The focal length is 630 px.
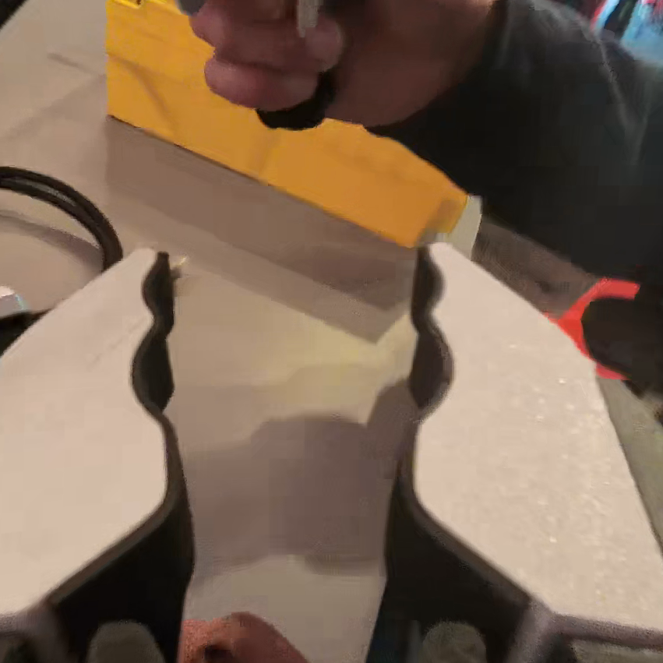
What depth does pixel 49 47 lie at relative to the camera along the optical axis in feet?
1.708

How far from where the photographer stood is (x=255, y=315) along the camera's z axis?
0.379 metres

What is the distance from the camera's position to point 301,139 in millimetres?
453

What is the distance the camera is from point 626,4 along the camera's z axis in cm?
255.3

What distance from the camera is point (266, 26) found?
0.207 meters
